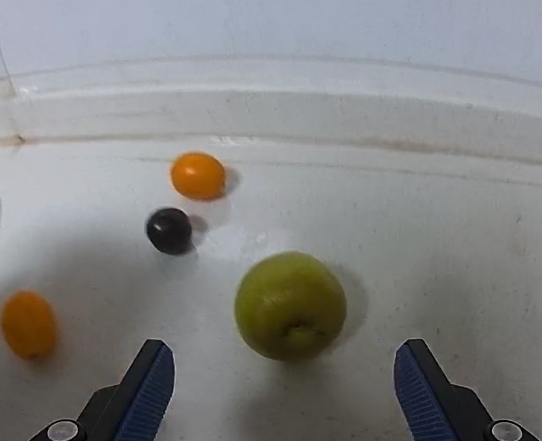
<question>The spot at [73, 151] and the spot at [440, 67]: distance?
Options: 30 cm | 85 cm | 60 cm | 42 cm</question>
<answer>30 cm</answer>
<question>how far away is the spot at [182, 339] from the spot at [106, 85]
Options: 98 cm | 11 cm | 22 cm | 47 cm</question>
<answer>22 cm</answer>
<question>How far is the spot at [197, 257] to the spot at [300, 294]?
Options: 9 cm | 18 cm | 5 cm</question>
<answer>9 cm</answer>
